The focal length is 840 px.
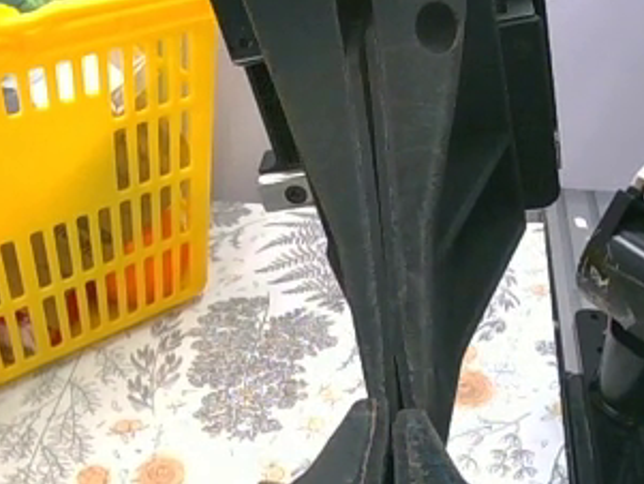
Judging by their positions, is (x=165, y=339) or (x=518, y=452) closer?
(x=518, y=452)

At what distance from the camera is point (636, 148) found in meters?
0.747

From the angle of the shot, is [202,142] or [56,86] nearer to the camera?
[56,86]

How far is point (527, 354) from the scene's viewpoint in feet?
1.904

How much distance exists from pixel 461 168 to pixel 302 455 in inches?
14.21

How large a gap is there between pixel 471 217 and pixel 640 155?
2.048ft

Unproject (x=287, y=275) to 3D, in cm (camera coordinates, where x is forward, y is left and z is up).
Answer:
(67.3, 2.6, -2.7)

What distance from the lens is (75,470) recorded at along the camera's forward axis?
50.1 cm

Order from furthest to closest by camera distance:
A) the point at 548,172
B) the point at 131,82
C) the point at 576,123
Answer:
the point at 576,123 → the point at 131,82 → the point at 548,172

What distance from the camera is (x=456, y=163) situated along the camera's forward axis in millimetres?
178

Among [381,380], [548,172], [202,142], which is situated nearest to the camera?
[381,380]

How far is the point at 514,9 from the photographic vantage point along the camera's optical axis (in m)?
0.184

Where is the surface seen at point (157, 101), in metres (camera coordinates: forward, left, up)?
(0.533, 0.099, 0.084)

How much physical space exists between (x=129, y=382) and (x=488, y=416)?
0.786 feet

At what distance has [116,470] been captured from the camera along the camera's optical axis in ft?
1.639

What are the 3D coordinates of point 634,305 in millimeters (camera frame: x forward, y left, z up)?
(444, -171, -34)

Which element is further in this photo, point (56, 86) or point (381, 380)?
point (56, 86)

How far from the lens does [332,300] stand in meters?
0.642

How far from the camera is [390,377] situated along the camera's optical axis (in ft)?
0.501

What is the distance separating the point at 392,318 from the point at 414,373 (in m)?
0.011

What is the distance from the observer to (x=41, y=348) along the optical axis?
0.565 meters

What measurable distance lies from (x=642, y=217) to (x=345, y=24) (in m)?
0.335

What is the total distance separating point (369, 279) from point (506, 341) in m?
0.459
